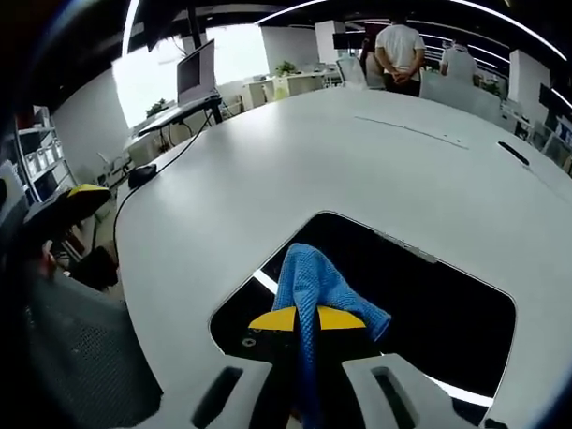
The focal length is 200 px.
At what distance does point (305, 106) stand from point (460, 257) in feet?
2.092

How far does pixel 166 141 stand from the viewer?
1.957 meters

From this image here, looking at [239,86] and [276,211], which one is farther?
[239,86]

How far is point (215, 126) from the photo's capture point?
2.015ft

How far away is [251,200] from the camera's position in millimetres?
237

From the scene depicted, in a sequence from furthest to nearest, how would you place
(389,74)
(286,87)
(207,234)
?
1. (286,87)
2. (389,74)
3. (207,234)

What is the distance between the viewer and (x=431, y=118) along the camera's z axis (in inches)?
16.08

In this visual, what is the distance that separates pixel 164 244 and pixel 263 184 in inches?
5.96

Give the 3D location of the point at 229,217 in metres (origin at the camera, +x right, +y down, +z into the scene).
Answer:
(-0.065, 0.004, 0.220)

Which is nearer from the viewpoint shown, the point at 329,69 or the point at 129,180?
the point at 129,180

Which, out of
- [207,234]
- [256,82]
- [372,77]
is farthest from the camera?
[256,82]

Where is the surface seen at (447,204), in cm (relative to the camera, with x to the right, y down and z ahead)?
(18.4, -1.3, 17.1)

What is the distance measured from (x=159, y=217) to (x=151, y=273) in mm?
107

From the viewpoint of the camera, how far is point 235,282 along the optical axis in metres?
0.156

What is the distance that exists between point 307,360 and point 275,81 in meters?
4.098

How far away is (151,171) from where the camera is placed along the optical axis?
1.310 ft

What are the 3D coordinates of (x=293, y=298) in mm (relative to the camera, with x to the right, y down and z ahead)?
(4, 51, 113)

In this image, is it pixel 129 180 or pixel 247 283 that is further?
pixel 129 180

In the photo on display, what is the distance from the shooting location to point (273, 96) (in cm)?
385.7

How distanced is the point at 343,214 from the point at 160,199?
301 millimetres

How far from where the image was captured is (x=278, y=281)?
0.434 feet

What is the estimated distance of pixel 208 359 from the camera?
108 mm

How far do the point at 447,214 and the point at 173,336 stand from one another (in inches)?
11.57
